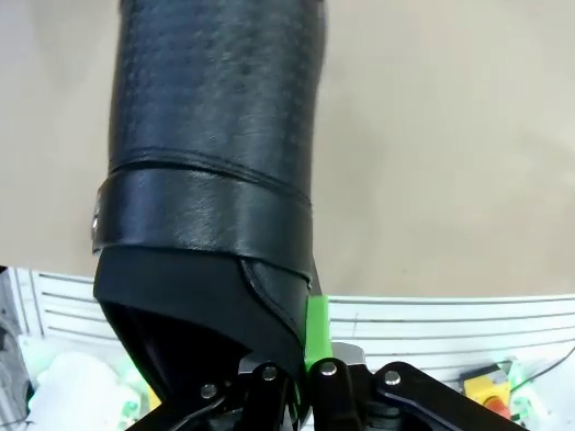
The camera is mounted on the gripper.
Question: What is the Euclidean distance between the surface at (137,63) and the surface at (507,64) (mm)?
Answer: roughly 344 mm

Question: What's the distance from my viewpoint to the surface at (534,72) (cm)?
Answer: roughly 32.0 cm

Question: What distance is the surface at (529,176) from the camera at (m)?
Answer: roughly 0.351 m

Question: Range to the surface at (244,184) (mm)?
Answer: roughly 102 mm

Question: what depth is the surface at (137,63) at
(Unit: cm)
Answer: roughly 10.6 cm

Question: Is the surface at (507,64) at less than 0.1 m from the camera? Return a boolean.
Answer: false

